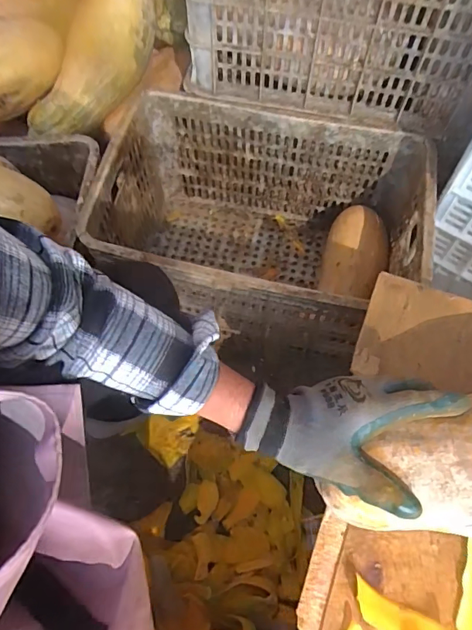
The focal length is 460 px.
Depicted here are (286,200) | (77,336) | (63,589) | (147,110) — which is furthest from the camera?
(286,200)

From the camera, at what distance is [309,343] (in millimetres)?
817

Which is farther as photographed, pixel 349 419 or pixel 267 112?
pixel 267 112

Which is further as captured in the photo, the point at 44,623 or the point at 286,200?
the point at 286,200

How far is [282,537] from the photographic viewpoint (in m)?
0.742

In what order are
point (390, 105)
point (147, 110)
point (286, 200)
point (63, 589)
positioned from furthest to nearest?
point (286, 200) > point (147, 110) > point (390, 105) > point (63, 589)

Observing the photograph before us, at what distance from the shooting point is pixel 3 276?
0.282 m

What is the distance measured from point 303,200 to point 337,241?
0.148m

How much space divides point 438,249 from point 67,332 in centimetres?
66.6

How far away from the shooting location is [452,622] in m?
0.405

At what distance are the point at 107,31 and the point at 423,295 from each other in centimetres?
69.6

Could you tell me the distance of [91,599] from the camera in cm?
38.0

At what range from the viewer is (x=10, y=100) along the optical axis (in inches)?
30.55

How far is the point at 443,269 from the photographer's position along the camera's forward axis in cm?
82.1

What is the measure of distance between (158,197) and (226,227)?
0.154 metres

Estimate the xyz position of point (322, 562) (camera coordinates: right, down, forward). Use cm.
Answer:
(8.1, 23.2, 43.4)

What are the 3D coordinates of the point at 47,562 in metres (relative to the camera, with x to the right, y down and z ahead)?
(-0.170, 0.223, 0.418)

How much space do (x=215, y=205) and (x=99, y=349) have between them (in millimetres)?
699

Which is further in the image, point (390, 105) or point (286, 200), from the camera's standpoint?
point (286, 200)

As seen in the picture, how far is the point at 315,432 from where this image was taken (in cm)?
36.4

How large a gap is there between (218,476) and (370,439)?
47.8 cm

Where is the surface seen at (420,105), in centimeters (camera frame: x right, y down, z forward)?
(28.5, -32.3, 71.7)

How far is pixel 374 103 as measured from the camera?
2.417 feet
